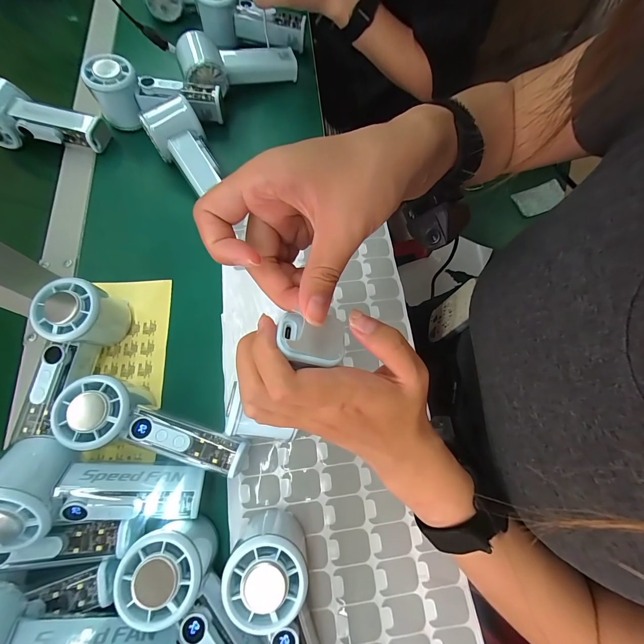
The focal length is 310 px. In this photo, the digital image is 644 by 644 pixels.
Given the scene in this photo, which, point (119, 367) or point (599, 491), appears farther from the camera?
point (119, 367)

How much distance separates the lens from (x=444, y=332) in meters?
0.406

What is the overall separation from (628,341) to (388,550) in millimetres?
242

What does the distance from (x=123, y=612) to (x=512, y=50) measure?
5.862 feet

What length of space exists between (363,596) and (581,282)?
29.1 cm

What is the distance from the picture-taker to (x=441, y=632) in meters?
0.254

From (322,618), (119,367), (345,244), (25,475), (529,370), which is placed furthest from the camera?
(119,367)

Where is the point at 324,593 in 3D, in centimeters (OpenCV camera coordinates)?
(0.2, 22.7, 25.9)

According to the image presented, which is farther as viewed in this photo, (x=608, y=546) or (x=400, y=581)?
(x=400, y=581)

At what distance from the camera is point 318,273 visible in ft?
0.527

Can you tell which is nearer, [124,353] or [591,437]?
[591,437]

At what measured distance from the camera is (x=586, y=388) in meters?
0.177

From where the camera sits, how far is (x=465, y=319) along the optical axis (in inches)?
14.91

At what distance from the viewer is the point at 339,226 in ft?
0.503

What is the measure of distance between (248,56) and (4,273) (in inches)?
15.03

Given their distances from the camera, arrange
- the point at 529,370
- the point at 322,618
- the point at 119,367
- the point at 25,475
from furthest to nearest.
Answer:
the point at 119,367 → the point at 322,618 → the point at 25,475 → the point at 529,370

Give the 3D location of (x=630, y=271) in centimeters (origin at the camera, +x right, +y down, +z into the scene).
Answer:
(16.1, -2.7, 16.1)

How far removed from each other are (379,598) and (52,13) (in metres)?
0.913

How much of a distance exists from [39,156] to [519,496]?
0.645 metres

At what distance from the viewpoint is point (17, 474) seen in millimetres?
226

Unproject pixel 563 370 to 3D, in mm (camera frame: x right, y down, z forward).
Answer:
(147, 29, 188)

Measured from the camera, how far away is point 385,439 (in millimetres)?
197

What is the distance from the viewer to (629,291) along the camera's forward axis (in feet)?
0.528
